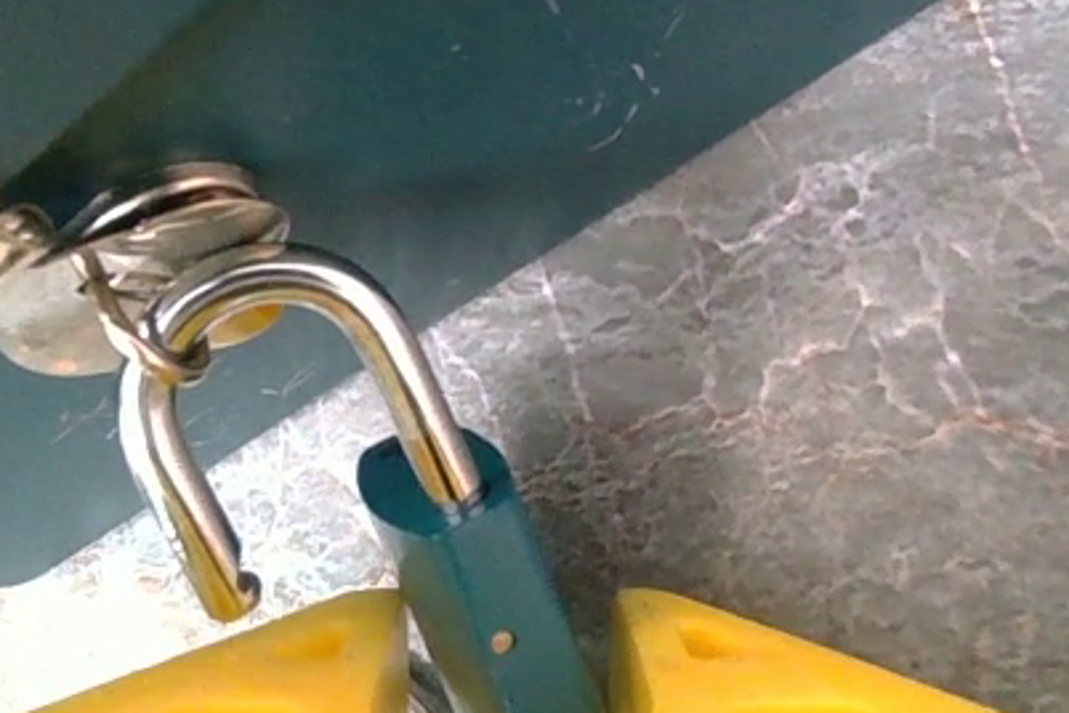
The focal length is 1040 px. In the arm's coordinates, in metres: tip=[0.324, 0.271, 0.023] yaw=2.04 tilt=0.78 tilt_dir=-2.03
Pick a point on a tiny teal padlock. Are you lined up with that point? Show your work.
Tiny teal padlock: at (469, 565)
Going straight down, the gripper lands at: (517, 640)
Error right in the image: about 0.005 m (measured in the arm's xy plane; from this camera angle, the point appears left of the landing spot)
Error up in the image: about 0.009 m
Image right, in the arm's axes = (cos(yaw), sin(yaw)) = (cos(2.04), sin(2.04)) = (-0.452, 0.892)
Image up, in the arm's axes = (-sin(yaw), cos(yaw)) = (-0.892, -0.452)
Move = error right * image right + error up * image up = 0.005 * (-0.452, 0.892) + 0.009 * (-0.892, -0.452) = (-0.010, 0.000) m
New position = tip + move = (0.324, 0.271) + (-0.010, 0.000) = (0.314, 0.271) m
Distance to move = sqrt((-0.010)^2 + 0.000^2) = 0.010 m
Lined up (within 0.02 m)? 0.010 < 0.02, so yes
